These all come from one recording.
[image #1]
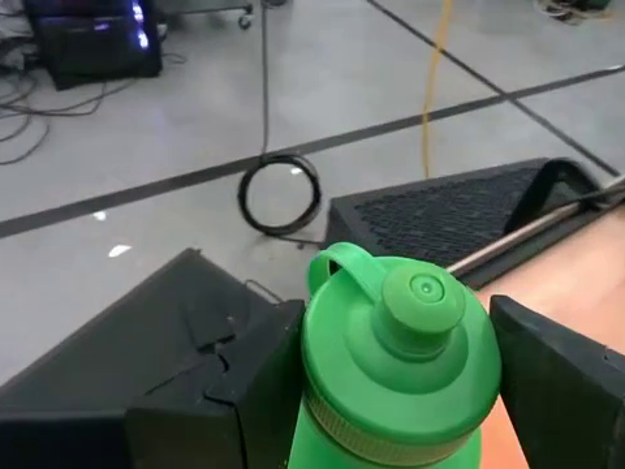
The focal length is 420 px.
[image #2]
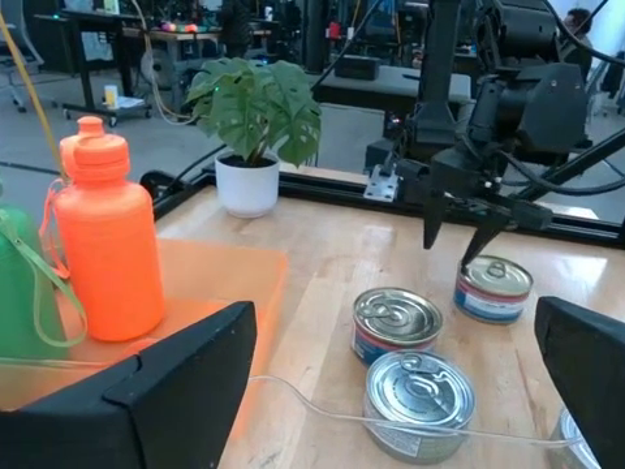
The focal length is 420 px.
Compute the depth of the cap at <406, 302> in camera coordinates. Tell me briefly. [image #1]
It's about 8cm away.
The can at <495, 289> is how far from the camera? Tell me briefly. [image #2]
The depth is 44cm.
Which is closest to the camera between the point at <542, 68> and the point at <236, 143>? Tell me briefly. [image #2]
Pretty sure it's the point at <542, 68>.
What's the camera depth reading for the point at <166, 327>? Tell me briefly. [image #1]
66cm, roughly.
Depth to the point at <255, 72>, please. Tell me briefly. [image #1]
Estimated at 221cm.
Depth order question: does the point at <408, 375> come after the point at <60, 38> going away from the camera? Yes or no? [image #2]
no
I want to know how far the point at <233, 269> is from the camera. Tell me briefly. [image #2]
Approximately 45cm.
